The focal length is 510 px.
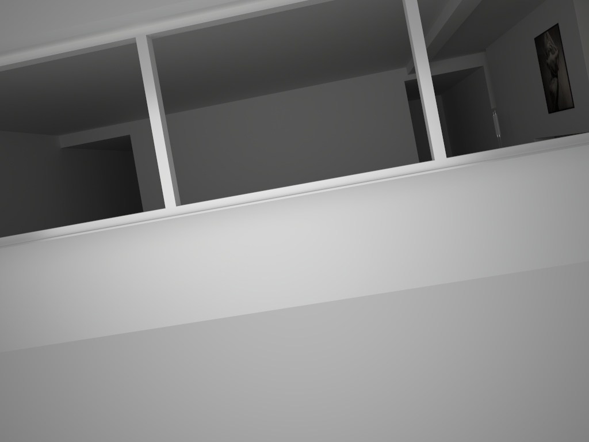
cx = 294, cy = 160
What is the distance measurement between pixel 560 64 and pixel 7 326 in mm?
6309

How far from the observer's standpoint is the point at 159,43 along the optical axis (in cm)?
498

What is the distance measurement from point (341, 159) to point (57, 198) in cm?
528

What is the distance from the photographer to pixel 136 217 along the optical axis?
12.2 ft

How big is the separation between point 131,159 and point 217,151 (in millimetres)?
4380

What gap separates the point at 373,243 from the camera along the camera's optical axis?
385 centimetres

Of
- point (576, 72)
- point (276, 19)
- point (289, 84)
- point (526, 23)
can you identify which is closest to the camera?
point (276, 19)

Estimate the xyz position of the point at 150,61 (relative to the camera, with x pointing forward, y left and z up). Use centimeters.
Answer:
(371, 105, 72)

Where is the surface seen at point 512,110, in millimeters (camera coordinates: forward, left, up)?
(7896, -3403, 779)

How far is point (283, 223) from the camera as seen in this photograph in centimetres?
392

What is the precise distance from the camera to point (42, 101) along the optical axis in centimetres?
655

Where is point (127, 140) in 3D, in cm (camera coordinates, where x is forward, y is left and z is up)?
(1044, 343, 41)

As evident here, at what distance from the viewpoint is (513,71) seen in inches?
297

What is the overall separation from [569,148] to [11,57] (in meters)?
4.20

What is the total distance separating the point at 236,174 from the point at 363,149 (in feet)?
7.82

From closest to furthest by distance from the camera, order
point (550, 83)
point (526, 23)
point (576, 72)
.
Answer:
1. point (576, 72)
2. point (550, 83)
3. point (526, 23)

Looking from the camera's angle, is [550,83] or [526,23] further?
[526,23]

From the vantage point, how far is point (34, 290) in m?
4.12

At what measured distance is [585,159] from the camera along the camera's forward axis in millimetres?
3700

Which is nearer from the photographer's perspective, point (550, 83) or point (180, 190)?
point (550, 83)

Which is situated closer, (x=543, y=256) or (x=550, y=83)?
(x=543, y=256)

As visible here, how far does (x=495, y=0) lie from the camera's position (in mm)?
5673

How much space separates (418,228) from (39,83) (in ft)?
14.5
